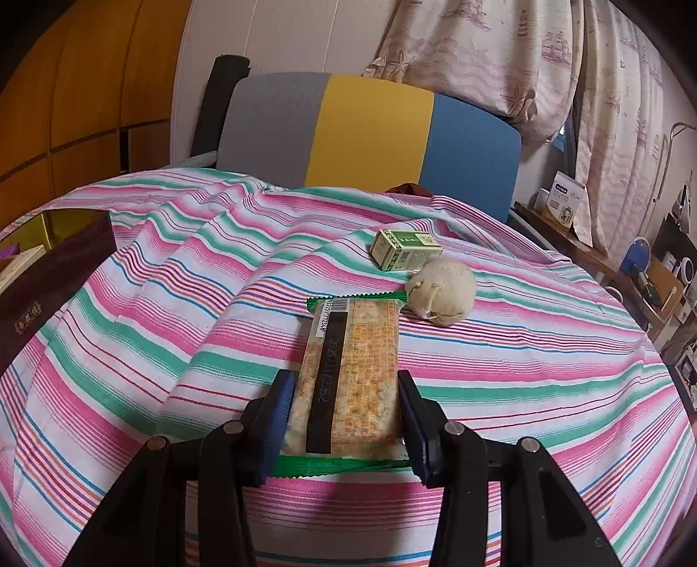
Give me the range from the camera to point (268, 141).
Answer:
790 mm
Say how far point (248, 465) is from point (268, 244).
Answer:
248 mm
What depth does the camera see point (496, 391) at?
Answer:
164 mm
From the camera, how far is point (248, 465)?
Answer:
64 mm
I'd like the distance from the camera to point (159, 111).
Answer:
818 mm
